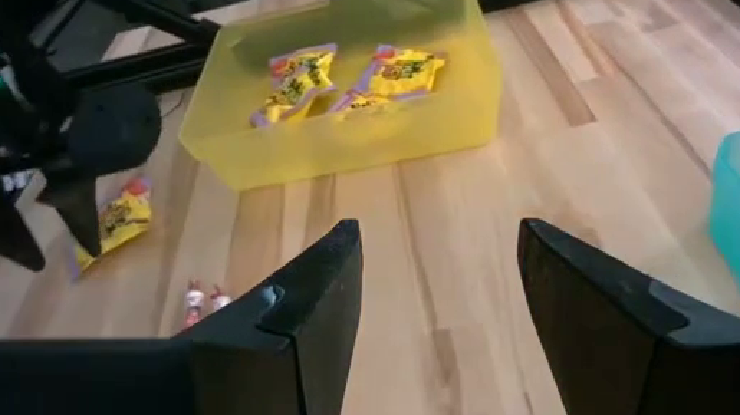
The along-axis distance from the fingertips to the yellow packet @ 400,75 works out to 353 millimeters.
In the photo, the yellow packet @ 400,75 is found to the left of the gripper.
